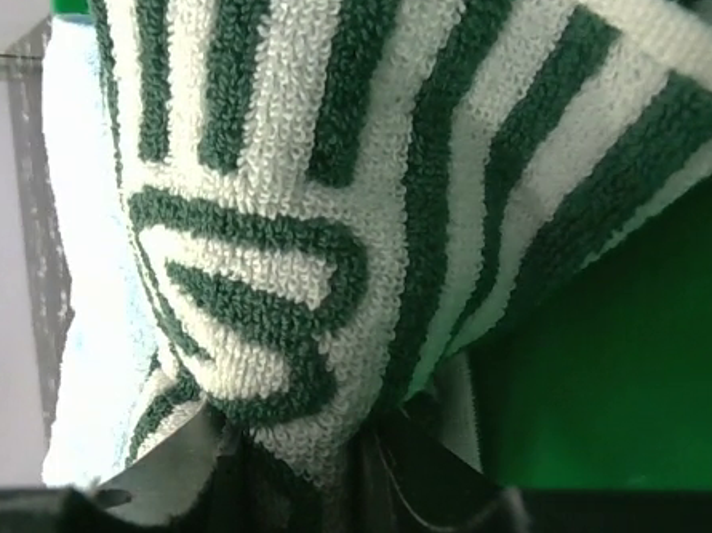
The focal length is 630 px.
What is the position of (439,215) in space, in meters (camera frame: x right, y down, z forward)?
(0.012, -0.008, 0.095)

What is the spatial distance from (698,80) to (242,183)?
0.205ft

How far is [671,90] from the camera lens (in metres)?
0.09

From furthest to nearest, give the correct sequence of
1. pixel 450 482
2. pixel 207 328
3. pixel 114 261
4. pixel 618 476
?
1. pixel 114 261
2. pixel 618 476
3. pixel 207 328
4. pixel 450 482

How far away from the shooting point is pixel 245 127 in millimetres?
87

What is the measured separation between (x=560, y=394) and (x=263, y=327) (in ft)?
0.25

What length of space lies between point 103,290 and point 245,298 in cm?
11.7

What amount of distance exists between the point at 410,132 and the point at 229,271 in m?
0.03

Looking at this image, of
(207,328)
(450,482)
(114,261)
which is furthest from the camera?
(114,261)

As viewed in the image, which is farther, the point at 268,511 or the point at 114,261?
the point at 114,261

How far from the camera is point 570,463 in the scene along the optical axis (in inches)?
5.48

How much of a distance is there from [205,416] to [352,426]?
0.02 meters

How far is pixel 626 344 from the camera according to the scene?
0.13 m

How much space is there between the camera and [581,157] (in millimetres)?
96

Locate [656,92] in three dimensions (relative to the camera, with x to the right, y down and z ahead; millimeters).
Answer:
(41, -23, 88)

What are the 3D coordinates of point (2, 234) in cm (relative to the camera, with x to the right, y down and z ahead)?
(-48.0, -4.4, 81.7)

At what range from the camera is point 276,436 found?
98 mm

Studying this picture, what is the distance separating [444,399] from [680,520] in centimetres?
11.6

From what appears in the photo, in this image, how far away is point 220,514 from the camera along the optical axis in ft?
0.23

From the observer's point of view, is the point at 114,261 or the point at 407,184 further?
the point at 114,261

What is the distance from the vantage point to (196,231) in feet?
0.31

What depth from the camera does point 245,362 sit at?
0.10m
